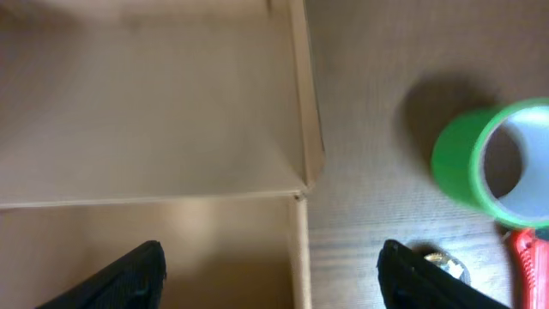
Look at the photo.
Quick one: lateral offset from the jaws to the green tape roll located at 519,209 (inches)? Best guess: 7.4 inches right.
In the approach direction, what's the distance between the fingertips and the green tape roll located at 519,209 (inches)? Approx. 4.0 inches.
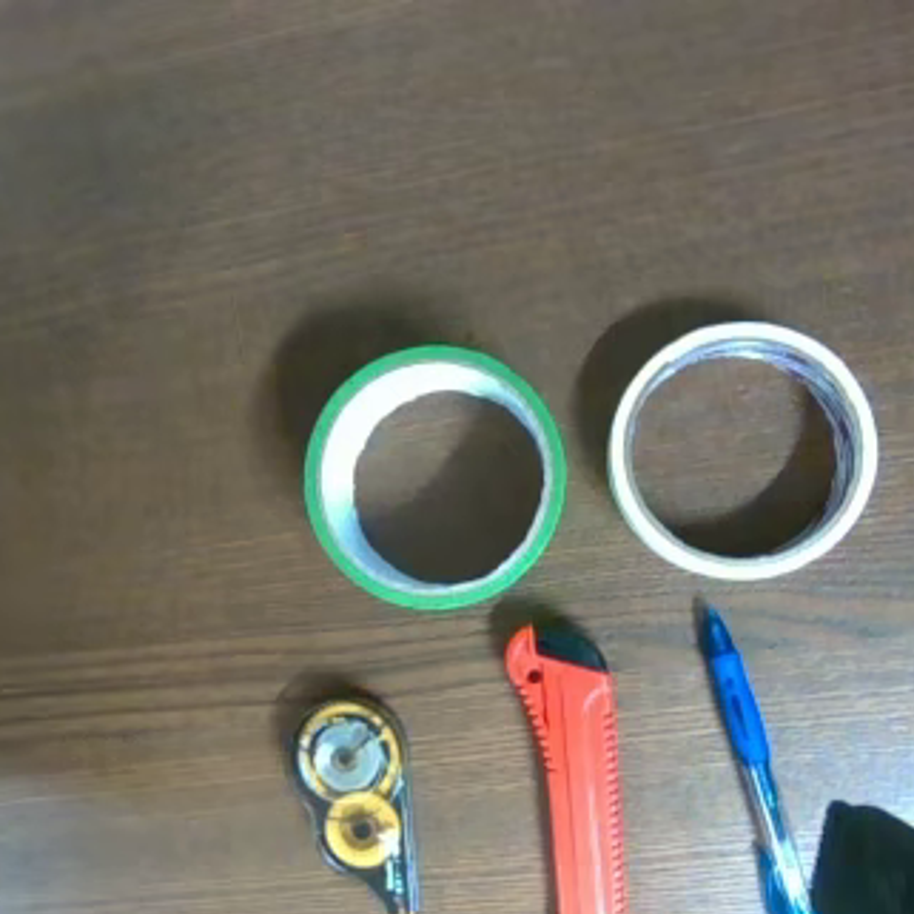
Quick one: lateral offset from the jaws to the orange utility knife located at 562,679 (inches)? Best guess: 2.2 inches right.
In the approach direction, what's the distance between the fingertips and the green tape roll located at 422,371 (inches)? Approx. 9.6 inches.
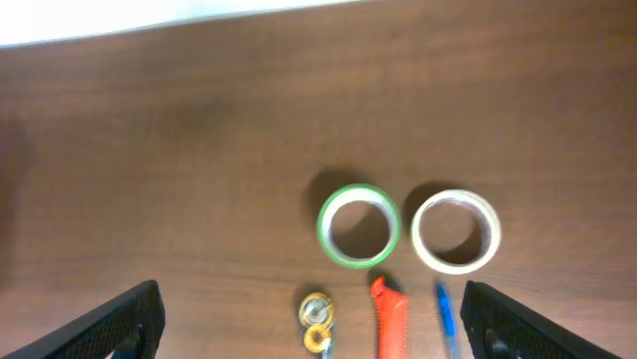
Quick one: lateral offset from the jaws to the blue pen located at 445,310 (inches)? Best guess: 5.6 inches right.
In the approach direction, what's the distance between the fingertips and the white tape roll located at 465,198 (inches)? Approx. 10.0 inches.
